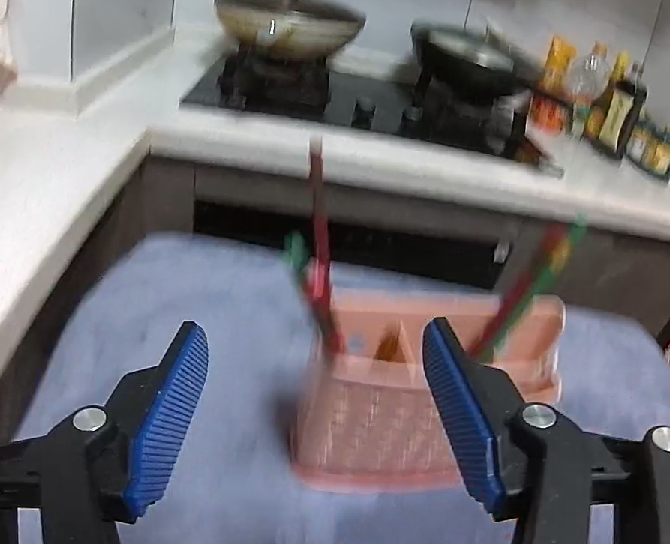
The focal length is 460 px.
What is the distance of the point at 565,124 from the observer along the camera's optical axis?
1.103 metres

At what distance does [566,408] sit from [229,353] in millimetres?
341

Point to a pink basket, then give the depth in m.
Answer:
(372, 440), 0.297 m

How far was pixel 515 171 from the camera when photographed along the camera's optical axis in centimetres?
80.3

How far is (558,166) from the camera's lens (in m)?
0.857

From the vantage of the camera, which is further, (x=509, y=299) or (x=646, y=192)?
(x=646, y=192)

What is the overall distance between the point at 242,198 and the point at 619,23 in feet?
4.106

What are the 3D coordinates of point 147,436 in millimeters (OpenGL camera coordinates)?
(-33, -31, -75)

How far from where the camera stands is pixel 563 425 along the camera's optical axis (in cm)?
7.3

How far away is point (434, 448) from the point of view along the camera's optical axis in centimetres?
31.1

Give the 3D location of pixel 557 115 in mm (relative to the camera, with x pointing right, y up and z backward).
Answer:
(599, 396, -1077)

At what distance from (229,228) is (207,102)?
229mm

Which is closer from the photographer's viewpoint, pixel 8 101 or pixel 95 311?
pixel 95 311

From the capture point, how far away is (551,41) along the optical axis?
111.3cm

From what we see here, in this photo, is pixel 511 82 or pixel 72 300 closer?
pixel 72 300

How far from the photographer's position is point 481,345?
0.316m

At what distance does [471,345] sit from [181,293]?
29.7cm

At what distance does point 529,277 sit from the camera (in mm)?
300
